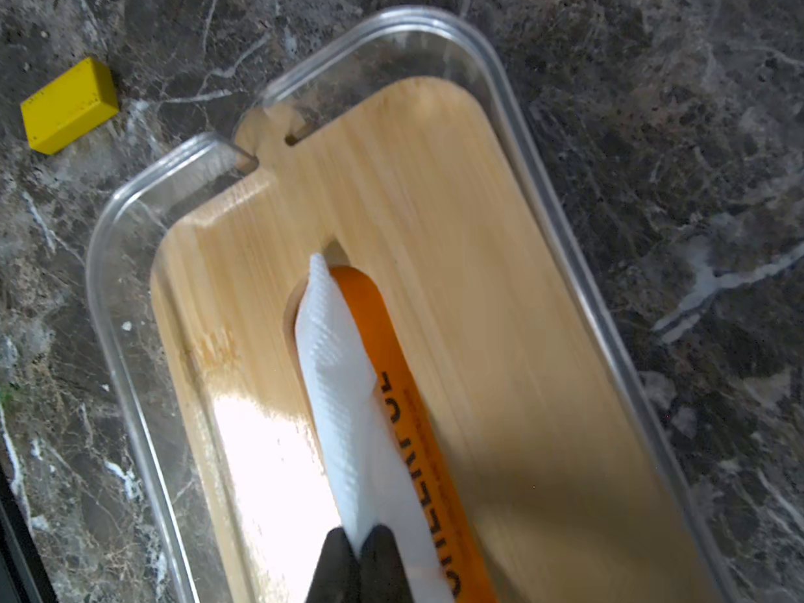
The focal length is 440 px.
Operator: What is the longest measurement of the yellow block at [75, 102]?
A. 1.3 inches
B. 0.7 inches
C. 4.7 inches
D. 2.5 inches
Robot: D. 2.5 inches
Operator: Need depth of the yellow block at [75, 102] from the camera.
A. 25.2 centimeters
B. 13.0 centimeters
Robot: A. 25.2 centimeters
